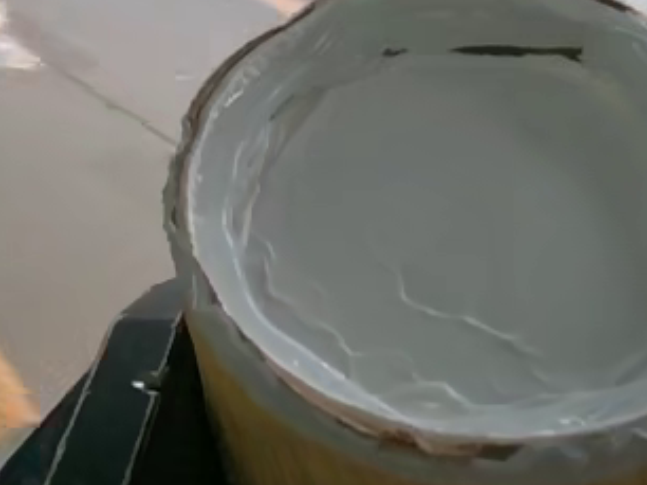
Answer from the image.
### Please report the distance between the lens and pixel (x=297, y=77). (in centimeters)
7.4

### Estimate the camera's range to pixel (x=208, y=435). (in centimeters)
7.5

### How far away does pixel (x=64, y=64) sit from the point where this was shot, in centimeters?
47.4

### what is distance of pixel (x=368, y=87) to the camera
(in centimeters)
7.6

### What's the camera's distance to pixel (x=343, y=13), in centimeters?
7.5

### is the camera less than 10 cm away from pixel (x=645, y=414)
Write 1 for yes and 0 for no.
1

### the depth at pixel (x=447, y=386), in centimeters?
6.3

